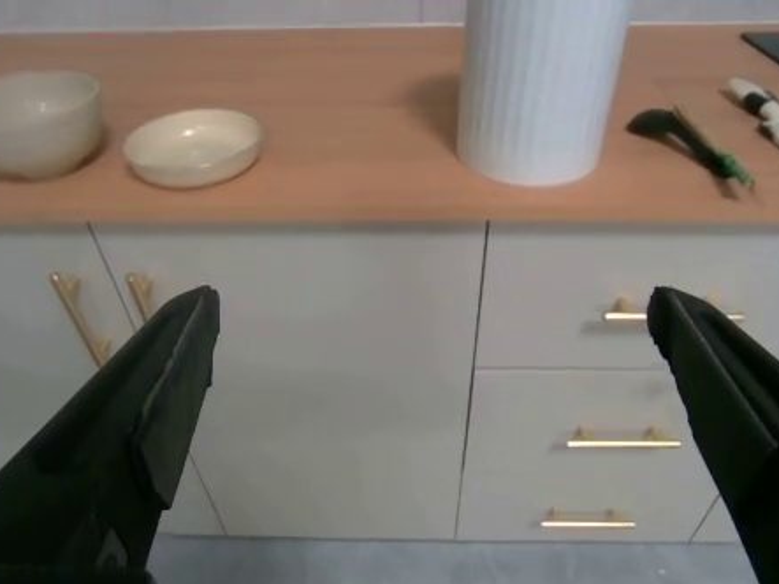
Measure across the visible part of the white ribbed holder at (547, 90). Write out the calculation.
Real size ≈ 12.6 cm
Endpoints: (462, 83), (612, 96)
Size in the image = √((612 - 462)² + (96 - 83)²) = 151 px
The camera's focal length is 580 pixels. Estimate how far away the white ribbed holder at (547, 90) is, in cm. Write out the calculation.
Depth = focal length × real size / size in the image = 580 × 12.6 / 151 = 48.4 cm
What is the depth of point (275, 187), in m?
0.511
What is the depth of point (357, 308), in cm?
59.2
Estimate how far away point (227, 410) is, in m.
0.722
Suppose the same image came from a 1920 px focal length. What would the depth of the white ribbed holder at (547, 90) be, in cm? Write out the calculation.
Depth = focal length × real size / size in the image = 1920 × 12.6 / 151 = 160.2 cm
